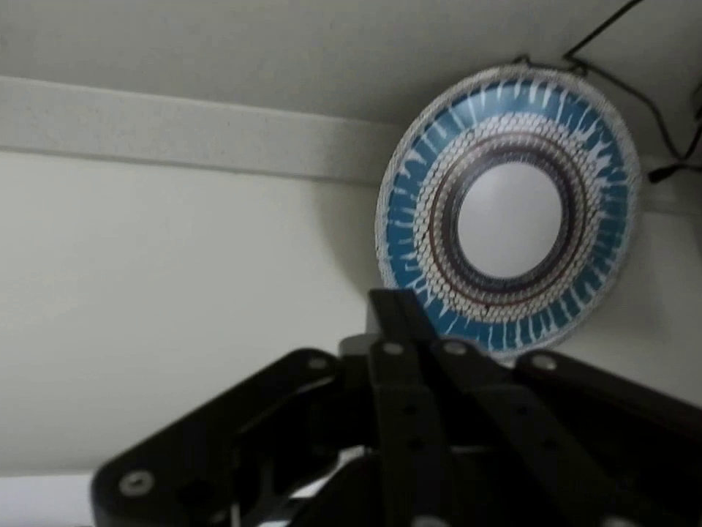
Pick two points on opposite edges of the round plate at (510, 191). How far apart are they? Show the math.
Real size: about 31.8 cm
Opposite edges: (393, 155), (624, 256)
Apparent size = sqrt((624 - 393)^2 + (256 - 155)^2) = 252 px
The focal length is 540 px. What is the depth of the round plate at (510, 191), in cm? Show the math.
Depth = focal length * real size / apparent size = 540 * 31.8 / 252 = 68.1 cm
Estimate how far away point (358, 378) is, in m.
0.124
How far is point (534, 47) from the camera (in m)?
0.602
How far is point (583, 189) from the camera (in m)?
0.681
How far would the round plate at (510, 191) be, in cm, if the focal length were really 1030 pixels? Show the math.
Depth = focal length * real size / apparent size = 1030 * 31.8 / 252 = 130.0 cm
